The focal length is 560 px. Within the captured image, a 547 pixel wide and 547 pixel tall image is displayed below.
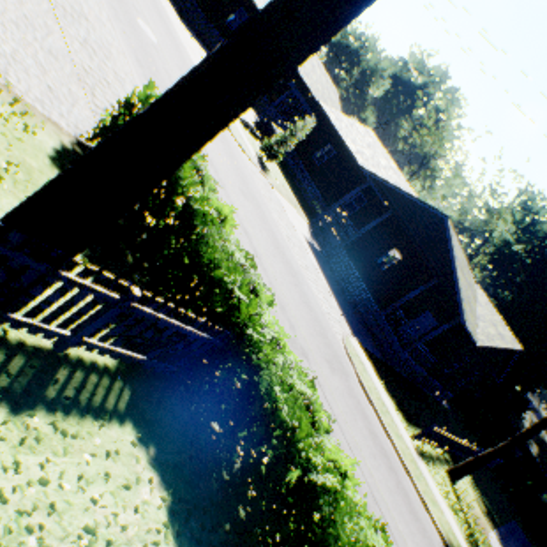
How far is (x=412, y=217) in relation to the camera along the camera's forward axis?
1249 inches

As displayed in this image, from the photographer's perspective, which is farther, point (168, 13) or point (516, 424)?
point (516, 424)

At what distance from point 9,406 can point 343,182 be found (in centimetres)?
3654

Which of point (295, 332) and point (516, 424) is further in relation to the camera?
point (516, 424)

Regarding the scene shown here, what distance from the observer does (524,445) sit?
57.0m

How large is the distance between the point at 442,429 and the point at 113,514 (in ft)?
68.6

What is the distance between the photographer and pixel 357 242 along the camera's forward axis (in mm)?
38441

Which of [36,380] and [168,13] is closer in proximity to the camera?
[36,380]

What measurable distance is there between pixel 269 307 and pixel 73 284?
390 centimetres

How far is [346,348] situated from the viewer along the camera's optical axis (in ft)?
72.6

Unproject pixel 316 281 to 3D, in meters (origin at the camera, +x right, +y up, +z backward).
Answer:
(1.95, -0.47, -25.20)

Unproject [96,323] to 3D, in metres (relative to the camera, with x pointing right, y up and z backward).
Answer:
(-2.10, -0.63, -6.69)

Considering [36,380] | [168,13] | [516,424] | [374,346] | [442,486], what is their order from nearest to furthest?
1. [36,380]
2. [442,486]
3. [374,346]
4. [168,13]
5. [516,424]

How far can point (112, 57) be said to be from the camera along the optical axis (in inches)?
673

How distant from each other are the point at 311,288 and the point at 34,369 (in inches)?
691

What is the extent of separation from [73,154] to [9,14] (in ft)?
12.5

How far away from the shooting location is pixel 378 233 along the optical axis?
124ft

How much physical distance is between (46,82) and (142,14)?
1631 centimetres

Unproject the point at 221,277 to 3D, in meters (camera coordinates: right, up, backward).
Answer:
(-0.81, -0.11, -8.91)

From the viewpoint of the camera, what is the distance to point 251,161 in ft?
95.2

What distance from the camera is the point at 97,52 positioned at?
1619 centimetres

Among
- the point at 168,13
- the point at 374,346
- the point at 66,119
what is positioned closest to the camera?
the point at 66,119

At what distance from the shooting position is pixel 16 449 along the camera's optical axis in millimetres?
5379
